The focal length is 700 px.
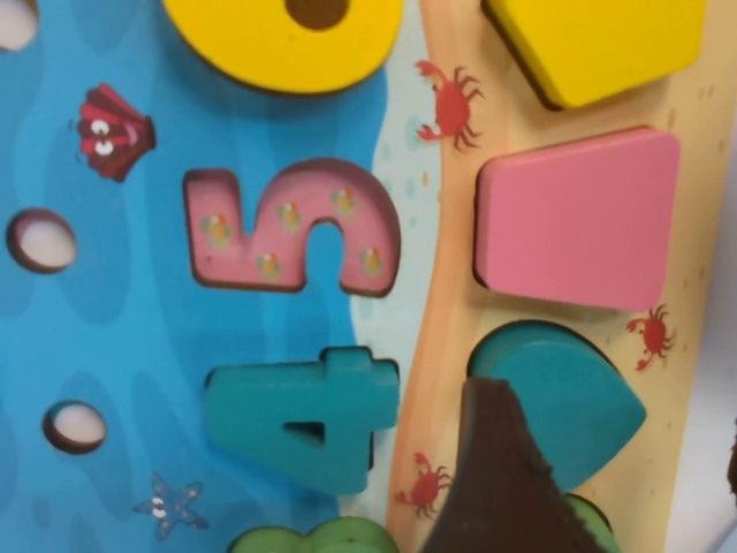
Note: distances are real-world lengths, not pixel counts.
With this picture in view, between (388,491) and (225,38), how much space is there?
99mm

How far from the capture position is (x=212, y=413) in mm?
138

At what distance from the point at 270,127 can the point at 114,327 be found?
5.0 centimetres

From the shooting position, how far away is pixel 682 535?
6.46 inches

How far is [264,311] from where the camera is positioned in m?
0.139

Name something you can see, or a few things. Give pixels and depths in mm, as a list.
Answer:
- pink block [576,220]: 128 mm
- green circle block [598,522]: 157 mm

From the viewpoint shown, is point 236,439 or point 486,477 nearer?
point 486,477

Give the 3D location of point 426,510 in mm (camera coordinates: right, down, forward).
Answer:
(13, 51, 158)

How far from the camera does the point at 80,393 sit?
0.468 ft

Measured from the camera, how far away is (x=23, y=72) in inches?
4.80

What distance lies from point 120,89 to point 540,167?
75mm

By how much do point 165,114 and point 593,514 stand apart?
12.3 cm

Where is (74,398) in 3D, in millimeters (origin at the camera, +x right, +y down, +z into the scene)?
(-60, 23, 143)

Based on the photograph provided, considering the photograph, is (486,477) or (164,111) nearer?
(486,477)

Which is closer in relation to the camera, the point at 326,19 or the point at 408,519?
the point at 326,19

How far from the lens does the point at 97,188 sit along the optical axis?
129mm

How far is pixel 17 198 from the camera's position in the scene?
129 mm

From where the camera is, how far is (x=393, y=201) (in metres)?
0.132
